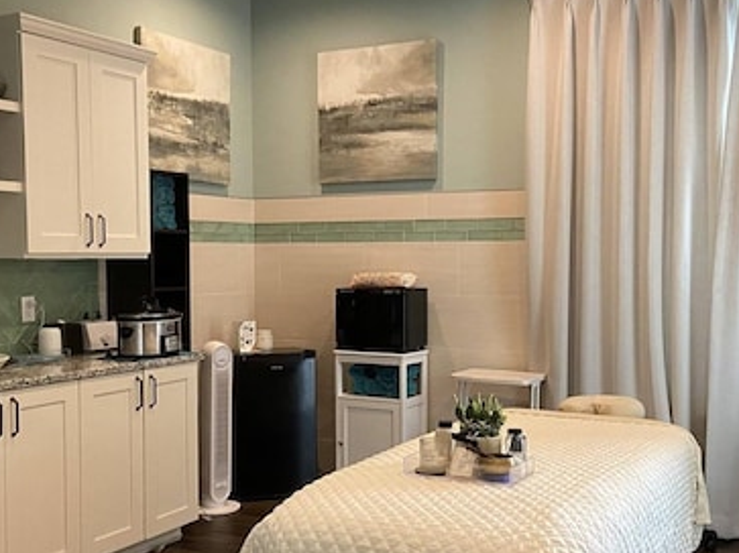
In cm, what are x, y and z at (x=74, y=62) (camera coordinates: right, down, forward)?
(-124, -90, 407)

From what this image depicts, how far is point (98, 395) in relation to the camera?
3.90 m

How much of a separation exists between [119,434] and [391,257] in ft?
6.65

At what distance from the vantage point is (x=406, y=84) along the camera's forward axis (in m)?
5.36

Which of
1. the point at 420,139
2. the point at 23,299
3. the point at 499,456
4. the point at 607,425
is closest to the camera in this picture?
the point at 499,456

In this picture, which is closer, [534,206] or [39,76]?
[39,76]

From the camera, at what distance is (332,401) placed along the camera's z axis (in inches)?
227

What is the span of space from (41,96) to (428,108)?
2.16 metres

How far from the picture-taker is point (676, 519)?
2959mm

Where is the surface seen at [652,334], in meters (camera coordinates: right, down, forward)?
(1.34, 0.28, 4.58)

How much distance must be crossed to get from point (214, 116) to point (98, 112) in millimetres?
1271

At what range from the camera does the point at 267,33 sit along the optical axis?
19.1ft

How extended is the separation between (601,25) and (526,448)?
2.68 metres

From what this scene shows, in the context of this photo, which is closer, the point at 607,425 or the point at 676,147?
the point at 607,425

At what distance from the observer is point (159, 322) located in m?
4.34

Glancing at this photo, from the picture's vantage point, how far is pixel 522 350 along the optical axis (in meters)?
5.11

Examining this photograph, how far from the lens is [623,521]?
2456 mm

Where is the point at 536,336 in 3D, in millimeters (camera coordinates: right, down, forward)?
(860, 312, 4962)

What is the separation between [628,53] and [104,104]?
96.5 inches

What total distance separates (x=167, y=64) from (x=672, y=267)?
2.75 metres

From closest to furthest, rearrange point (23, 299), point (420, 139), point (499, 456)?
point (499, 456), point (23, 299), point (420, 139)

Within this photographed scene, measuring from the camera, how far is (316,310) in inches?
225

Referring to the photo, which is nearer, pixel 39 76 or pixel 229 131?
pixel 39 76
